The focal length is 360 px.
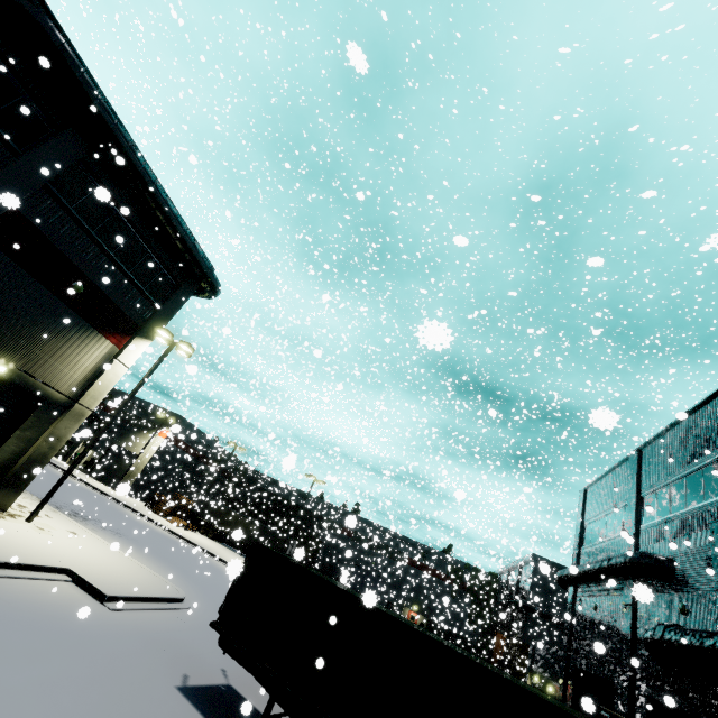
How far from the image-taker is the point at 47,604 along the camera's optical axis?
9992mm

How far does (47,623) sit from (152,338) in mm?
13105

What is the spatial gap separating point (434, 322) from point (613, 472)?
86.8ft

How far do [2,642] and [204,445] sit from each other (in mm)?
49301

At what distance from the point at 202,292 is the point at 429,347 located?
22.5 m

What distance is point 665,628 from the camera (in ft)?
36.3

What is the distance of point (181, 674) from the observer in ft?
32.1

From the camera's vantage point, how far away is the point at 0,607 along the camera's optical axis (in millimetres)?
8734

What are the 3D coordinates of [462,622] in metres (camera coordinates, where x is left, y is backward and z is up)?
(-14.06, -48.66, -35.66)

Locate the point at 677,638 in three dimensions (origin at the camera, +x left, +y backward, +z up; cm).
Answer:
(-922, -1041, -811)

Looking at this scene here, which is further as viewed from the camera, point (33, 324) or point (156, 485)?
point (156, 485)

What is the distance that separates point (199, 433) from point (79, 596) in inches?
1683

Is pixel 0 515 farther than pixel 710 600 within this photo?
Yes

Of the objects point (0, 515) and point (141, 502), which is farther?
point (141, 502)

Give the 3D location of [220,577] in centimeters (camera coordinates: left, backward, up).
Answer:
(962, -2492, -1515)

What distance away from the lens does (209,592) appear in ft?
63.8

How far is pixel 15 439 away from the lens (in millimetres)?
14750

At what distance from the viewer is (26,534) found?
44.6 ft

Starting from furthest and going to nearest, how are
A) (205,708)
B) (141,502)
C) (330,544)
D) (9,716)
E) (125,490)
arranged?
(330,544) > (141,502) > (205,708) > (9,716) > (125,490)

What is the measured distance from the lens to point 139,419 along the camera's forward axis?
4884cm

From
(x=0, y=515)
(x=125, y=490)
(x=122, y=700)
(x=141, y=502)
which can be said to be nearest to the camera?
(x=125, y=490)

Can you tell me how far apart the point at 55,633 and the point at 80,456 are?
960 cm

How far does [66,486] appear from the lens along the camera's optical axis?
30734 mm
